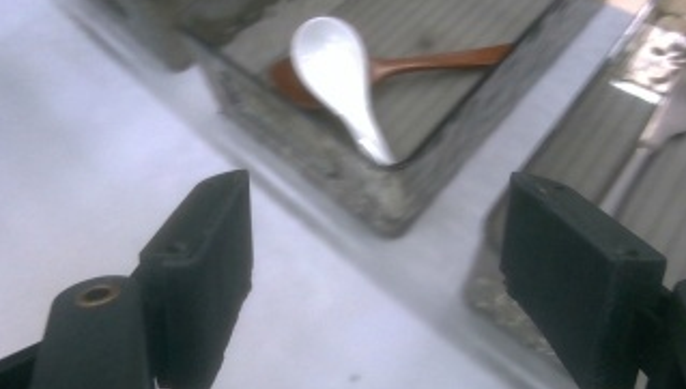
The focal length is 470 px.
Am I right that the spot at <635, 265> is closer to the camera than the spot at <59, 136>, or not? Yes
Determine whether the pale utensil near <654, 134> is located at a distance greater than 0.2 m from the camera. Yes
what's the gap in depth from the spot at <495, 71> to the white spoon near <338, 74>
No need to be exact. My estimate is 0.07 m.
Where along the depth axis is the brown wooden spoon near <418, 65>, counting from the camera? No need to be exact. 0.29 m.
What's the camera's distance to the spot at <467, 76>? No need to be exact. Roughly 0.30 m.
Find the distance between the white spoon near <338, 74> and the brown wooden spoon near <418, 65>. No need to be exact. That's roughly 0.05 m.
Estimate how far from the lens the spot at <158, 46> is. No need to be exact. That's 0.31 m.
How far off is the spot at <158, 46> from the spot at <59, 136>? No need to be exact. Around 0.09 m, point to point.
